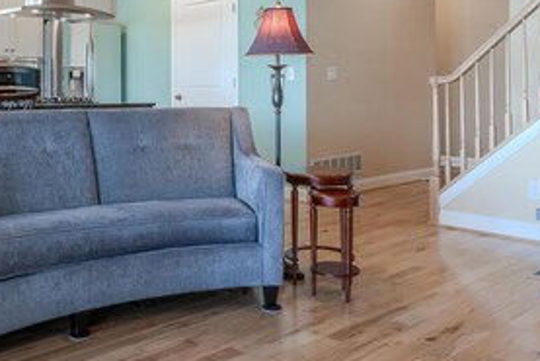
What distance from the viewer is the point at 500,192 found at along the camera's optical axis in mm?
4702

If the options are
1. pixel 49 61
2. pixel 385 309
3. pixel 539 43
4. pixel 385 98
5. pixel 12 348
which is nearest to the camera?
pixel 12 348

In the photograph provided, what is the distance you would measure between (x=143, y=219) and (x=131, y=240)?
11cm

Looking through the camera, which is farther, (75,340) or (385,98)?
(385,98)

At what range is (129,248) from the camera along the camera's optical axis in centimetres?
271

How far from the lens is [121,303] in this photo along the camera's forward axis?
9.35 ft

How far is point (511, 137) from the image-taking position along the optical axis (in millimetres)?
4611

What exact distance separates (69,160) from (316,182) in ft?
3.95

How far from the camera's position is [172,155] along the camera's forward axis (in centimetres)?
328

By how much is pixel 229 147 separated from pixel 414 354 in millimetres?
1378

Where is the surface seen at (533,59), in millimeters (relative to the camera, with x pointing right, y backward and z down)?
(2240, -5736, -1068)

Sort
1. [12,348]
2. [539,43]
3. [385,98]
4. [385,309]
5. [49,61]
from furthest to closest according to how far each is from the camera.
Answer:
1. [385,98]
2. [539,43]
3. [49,61]
4. [385,309]
5. [12,348]

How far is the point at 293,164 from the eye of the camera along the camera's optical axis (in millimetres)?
5996

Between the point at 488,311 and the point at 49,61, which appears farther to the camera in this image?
the point at 49,61

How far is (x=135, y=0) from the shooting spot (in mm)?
7163

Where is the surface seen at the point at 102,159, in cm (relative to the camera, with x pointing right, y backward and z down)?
(-84, -312, -11)

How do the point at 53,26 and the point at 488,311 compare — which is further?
the point at 53,26

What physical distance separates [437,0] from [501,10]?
0.87 m

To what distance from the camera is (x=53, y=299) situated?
98.3 inches

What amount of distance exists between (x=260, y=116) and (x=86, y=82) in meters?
1.90

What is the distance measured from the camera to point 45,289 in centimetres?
246

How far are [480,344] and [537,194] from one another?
2.10 metres

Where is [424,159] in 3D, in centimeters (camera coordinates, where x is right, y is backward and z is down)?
(167, -738, -27)
